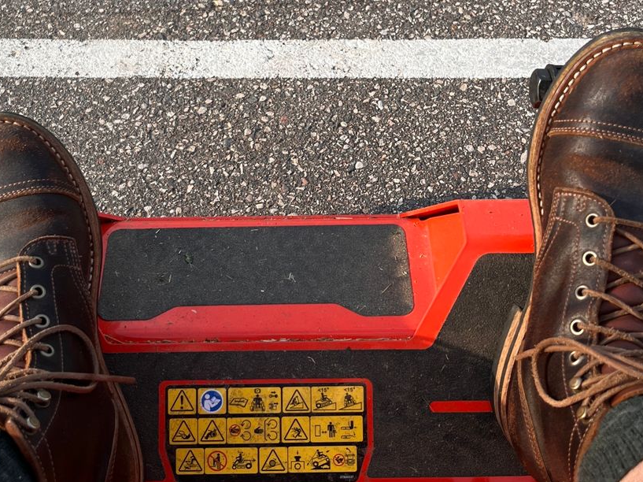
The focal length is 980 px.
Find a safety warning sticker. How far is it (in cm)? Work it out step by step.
Location: (265, 431)
Endpoints: (161, 431), (369, 429)
Apparent size = sqrt((369 - 161)**2 + (431 - 429)**2) = 208 px
True size ~ 13.9 cm
Distance = focal length * true size / apparent size = 980 * 13.9 / 208 = 65.5 cm
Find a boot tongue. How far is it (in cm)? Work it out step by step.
Location: (629, 291)
Endpoints: (624, 226), (627, 348)
Apparent size = sqrt((627 - 624)**2 + (348 - 226)**2) = 122 px
True size ~ 7.8 cm
Distance = focal length * true size / apparent size = 980 * 7.8 / 122 = 62.7 cm
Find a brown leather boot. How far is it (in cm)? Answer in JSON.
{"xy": [604, 253], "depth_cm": 62.7}
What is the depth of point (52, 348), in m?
0.621
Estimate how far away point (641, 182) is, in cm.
63.5
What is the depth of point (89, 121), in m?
0.977
